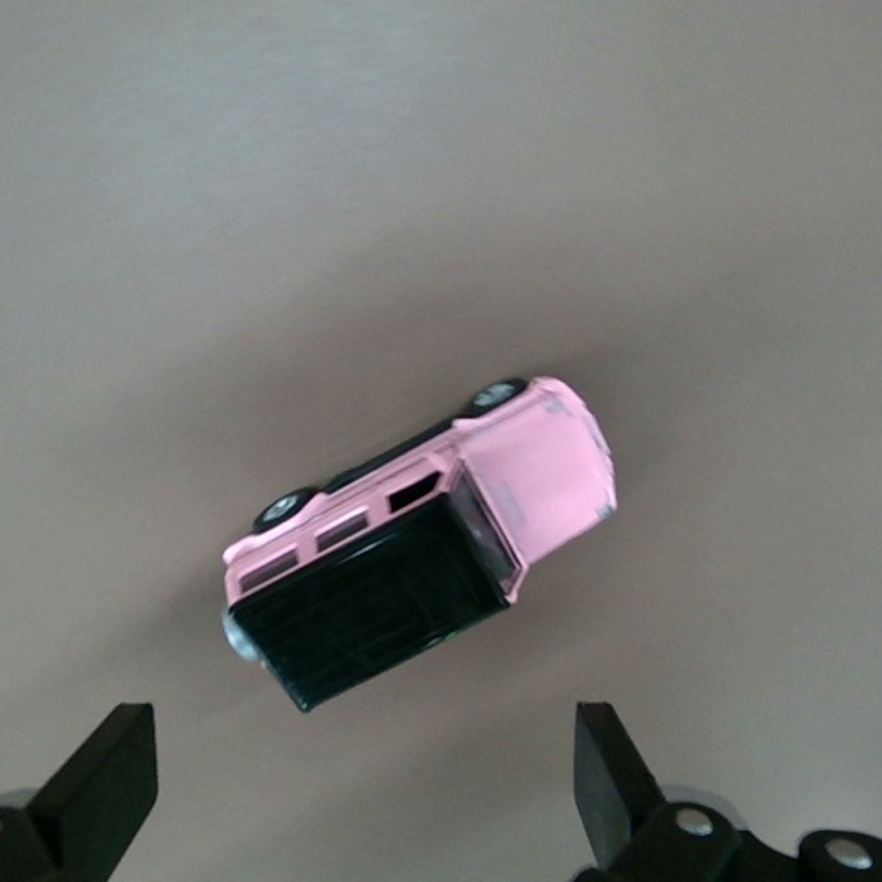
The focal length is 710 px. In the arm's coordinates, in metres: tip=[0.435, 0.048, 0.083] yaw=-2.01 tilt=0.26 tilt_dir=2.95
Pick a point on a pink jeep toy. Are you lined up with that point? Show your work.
Pink jeep toy: at (359, 570)
Spot straight below the gripper: (365, 617)
Gap right in the image ≈ -0.001 m
Gap up in the image ≈ 0.015 m
Image right, in the arm's axes = (cos(yaw), sin(yaw)) = (cos(-2.01), sin(-2.01)) = (-0.425, -0.905)
Image up, in the arm's axes = (-sin(yaw), cos(yaw)) = (0.905, -0.425)
Move = gap right × image right + gap up × image up = -0.001 × (-0.425, -0.905) + 0.015 × (0.905, -0.425) = (0.014, -0.005) m
Goal = tip + move = (0.435, 0.048) + (0.014, -0.005) = (0.449, 0.043) m
Length of the move = √(0.014² + (-0.005)²) = 0.015 m
Lined up (within 0.02 m)? 0.015 < 0.02, so yes
